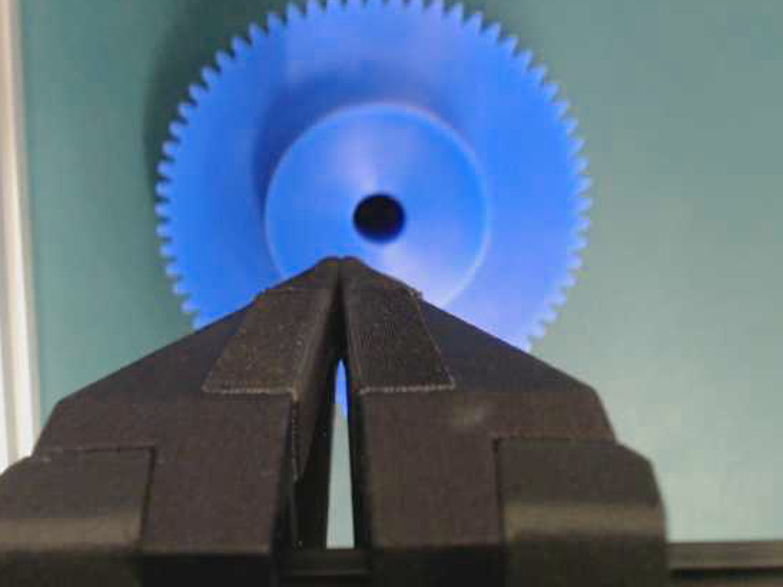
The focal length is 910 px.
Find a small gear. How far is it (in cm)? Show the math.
Location: (371, 206)
Edges: (163, 149), (583, 175)
Size in the image = sqrt((583 - 163)^2 + (175 - 149)^2) = 421 px
True size ≈ 9.9 cm
Depth = focal length * true size / size in the image = 910 * 9.9 / 421 = 21.4 cm
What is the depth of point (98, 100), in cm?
22.1
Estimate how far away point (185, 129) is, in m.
0.210
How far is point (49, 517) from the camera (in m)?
0.076
